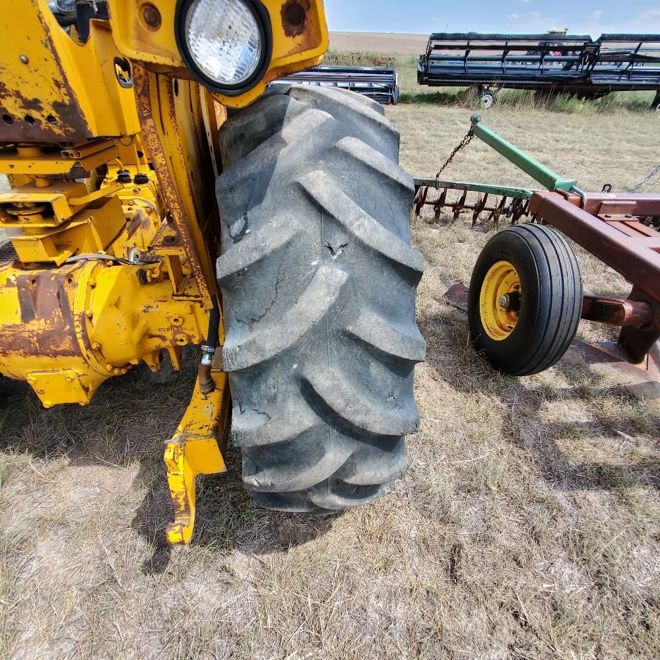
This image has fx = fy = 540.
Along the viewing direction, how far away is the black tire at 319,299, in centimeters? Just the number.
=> 127.2
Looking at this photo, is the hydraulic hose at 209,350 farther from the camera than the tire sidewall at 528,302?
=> No.
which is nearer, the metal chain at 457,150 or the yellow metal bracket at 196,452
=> yellow metal bracket
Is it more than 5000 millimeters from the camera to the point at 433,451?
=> No.
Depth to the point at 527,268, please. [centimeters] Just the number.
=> 244.8
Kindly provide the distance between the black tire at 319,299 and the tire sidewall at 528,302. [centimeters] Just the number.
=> 147.3
